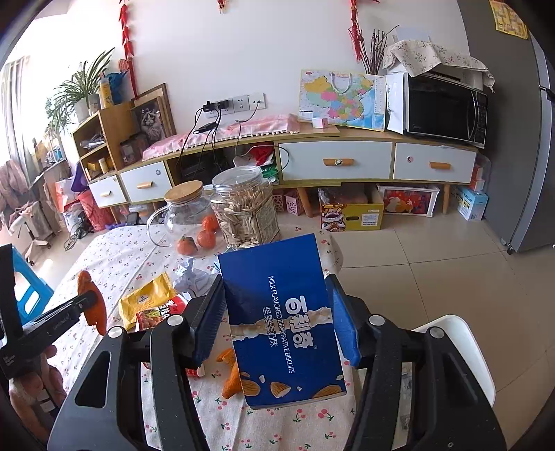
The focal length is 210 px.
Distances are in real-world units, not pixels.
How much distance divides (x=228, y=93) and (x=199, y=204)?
0.874m

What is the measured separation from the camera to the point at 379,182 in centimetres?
92.1

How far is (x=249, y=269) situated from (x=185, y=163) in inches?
40.83

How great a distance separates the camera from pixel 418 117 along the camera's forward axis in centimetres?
61.0

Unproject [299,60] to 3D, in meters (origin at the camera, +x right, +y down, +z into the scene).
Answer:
(0.108, -0.813, 0.816)

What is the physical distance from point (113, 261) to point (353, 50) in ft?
4.084

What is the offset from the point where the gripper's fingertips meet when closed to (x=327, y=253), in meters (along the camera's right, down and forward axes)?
(0.091, 0.013, 0.255)

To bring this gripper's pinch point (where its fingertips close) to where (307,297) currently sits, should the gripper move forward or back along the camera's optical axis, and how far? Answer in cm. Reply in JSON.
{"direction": "back", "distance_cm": 2.6}

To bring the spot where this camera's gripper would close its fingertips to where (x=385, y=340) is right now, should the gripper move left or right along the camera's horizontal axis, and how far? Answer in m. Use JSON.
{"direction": "right", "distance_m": 0.037}

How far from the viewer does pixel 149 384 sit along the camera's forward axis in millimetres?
197

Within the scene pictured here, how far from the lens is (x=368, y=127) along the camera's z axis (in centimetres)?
84.3

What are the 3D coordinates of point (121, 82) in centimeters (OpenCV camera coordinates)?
(-101.2, -93.2, 85.7)

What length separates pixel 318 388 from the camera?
85 millimetres

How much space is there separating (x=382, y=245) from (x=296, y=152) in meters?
0.522

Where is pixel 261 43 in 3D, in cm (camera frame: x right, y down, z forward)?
(-8.2, -91.3, 77.8)

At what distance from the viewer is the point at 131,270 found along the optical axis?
0.395 meters

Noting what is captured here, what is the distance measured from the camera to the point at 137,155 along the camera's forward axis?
1.041 meters

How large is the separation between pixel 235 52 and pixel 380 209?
1050 mm

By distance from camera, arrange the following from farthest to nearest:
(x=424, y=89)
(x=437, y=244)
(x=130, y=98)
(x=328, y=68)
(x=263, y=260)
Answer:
(x=130, y=98), (x=328, y=68), (x=437, y=244), (x=424, y=89), (x=263, y=260)

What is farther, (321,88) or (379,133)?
(321,88)

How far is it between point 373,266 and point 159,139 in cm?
135.8

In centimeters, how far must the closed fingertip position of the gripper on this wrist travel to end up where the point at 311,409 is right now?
18.1

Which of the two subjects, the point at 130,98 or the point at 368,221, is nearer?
the point at 368,221

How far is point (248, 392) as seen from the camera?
88 millimetres

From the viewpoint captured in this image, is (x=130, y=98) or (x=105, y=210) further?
(x=105, y=210)

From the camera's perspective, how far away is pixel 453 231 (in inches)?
31.20

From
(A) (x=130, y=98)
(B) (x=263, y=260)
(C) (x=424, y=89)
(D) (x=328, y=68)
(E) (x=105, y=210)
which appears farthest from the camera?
(E) (x=105, y=210)
